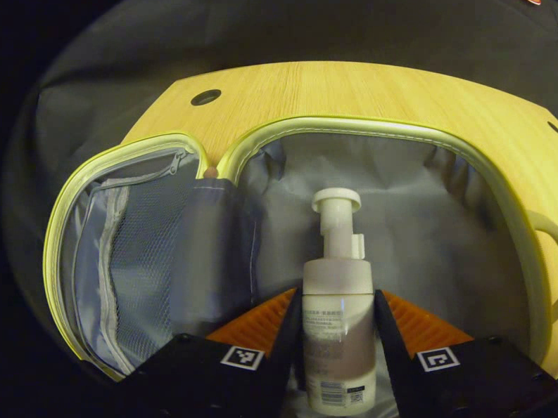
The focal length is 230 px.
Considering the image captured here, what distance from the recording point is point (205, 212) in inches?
5.75

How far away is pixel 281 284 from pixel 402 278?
0.100 meters

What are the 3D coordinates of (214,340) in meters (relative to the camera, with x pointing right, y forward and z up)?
(-0.035, 0.087, -0.068)

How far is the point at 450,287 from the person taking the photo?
0.138 metres

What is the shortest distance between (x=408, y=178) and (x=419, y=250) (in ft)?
0.266

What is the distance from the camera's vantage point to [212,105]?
0.356 meters

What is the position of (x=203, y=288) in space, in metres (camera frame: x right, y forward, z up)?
(-0.046, 0.119, -0.051)

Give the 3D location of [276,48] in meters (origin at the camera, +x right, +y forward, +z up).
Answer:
(-0.035, 0.354, 0.368)

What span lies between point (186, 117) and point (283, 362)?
1.347 ft

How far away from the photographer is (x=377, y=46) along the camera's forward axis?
30.6 cm

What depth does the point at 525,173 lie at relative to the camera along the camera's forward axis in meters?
0.180

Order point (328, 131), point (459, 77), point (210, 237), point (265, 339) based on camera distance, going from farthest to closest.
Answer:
point (459, 77)
point (328, 131)
point (210, 237)
point (265, 339)

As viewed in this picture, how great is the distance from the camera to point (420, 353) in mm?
57

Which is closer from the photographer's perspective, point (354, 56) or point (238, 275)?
point (238, 275)

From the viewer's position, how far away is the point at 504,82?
10.28 inches

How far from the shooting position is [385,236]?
0.590ft

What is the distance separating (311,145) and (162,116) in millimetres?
348

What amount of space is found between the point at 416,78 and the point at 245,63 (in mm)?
378

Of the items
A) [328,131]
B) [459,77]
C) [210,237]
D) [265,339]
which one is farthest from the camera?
[459,77]

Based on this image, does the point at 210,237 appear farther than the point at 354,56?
No

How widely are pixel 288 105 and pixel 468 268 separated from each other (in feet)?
1.129

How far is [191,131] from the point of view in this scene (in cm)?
32.6

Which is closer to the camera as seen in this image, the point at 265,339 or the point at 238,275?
the point at 265,339
